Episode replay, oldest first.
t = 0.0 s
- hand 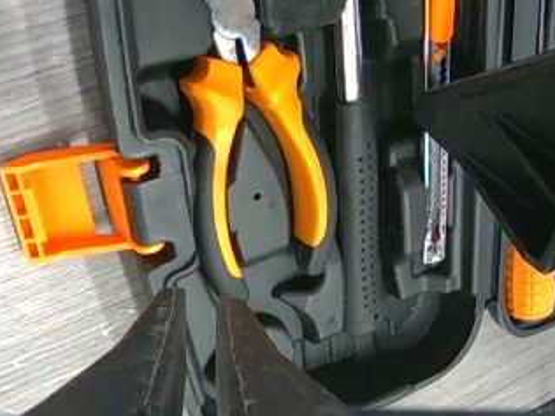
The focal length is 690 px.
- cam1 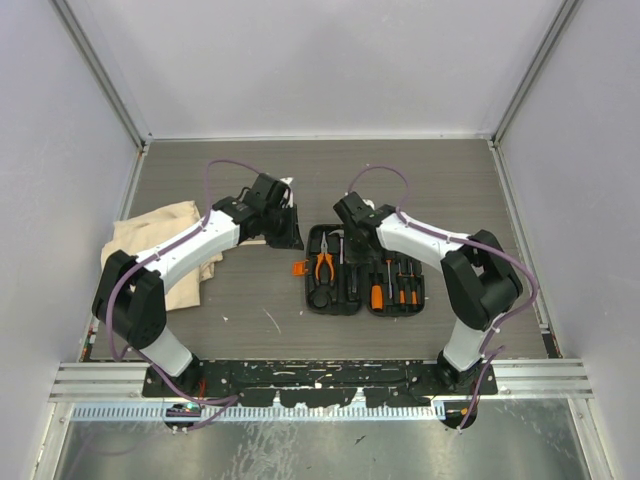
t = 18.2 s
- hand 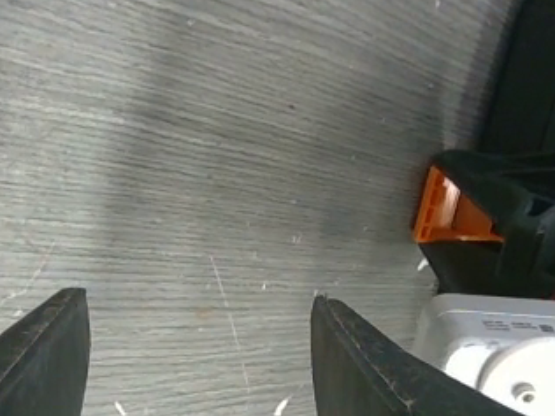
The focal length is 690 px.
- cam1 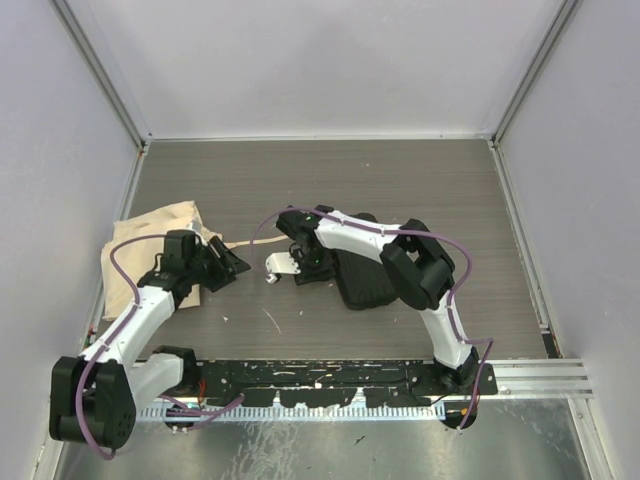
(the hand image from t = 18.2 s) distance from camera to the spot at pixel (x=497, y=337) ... 18 cm
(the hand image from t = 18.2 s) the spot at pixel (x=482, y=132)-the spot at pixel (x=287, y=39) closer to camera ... The spot at pixel (x=287, y=39)
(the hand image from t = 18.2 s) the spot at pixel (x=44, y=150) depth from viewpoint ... 19 cm
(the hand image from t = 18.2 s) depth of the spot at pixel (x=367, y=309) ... 34 cm
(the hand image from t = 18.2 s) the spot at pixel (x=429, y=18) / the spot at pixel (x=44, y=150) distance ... 18 cm
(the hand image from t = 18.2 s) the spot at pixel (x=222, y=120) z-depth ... 23 cm
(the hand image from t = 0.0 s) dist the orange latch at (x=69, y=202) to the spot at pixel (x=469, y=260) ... 17 cm
